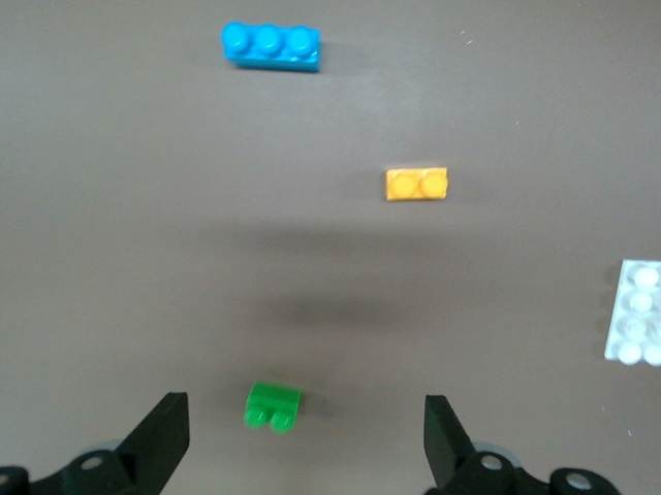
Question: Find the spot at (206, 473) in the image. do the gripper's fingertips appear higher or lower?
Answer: higher

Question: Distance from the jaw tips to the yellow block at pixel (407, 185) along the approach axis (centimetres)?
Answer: 25.8 cm

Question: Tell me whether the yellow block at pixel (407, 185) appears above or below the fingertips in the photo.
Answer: above

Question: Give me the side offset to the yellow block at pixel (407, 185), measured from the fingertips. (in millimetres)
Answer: 86 mm right

